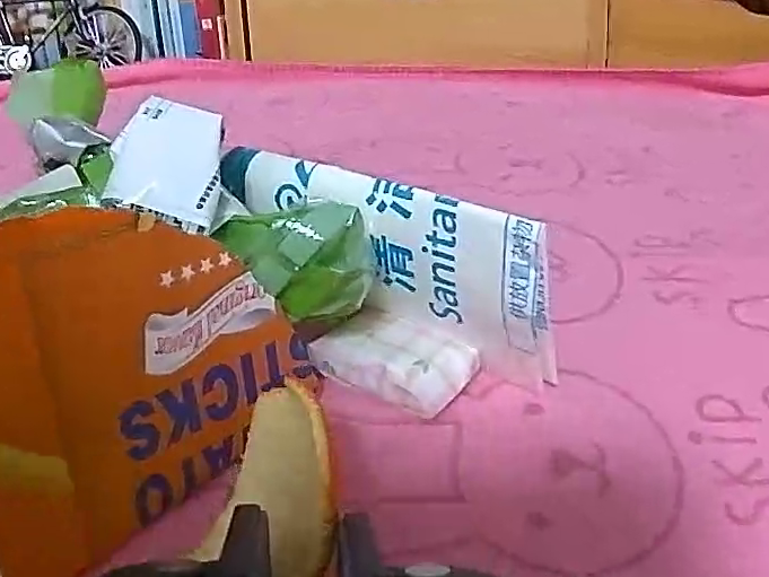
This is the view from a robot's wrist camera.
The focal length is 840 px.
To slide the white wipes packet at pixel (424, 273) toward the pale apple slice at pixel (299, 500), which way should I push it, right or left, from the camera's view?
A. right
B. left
B. left
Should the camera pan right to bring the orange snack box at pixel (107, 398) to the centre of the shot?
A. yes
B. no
B. no
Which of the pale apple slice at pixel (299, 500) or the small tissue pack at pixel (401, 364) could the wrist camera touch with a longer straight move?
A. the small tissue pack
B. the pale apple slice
A. the small tissue pack
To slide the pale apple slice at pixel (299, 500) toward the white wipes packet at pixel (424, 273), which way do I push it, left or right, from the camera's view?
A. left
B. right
B. right
